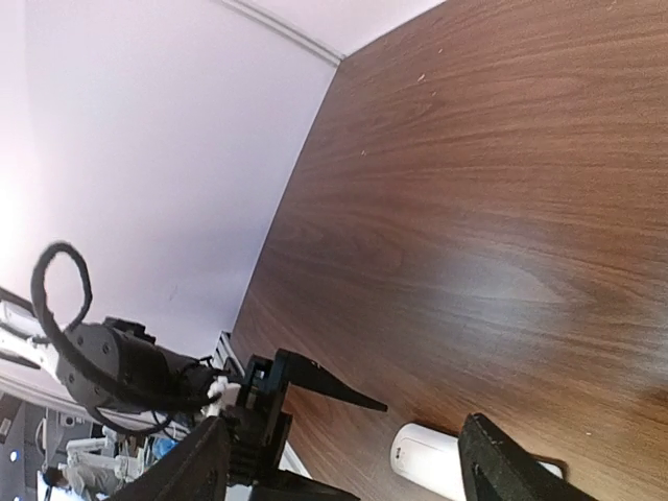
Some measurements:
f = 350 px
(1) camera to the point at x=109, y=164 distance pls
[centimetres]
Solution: 61.6 cm
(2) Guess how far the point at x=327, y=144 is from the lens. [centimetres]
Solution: 64.5 cm
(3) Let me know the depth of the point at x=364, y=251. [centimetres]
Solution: 42.3 cm
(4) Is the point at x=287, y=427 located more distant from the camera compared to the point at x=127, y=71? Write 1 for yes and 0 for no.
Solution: 0
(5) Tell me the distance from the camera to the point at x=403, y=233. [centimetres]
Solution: 37.4 cm
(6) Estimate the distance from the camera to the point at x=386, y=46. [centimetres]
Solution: 58.8 cm
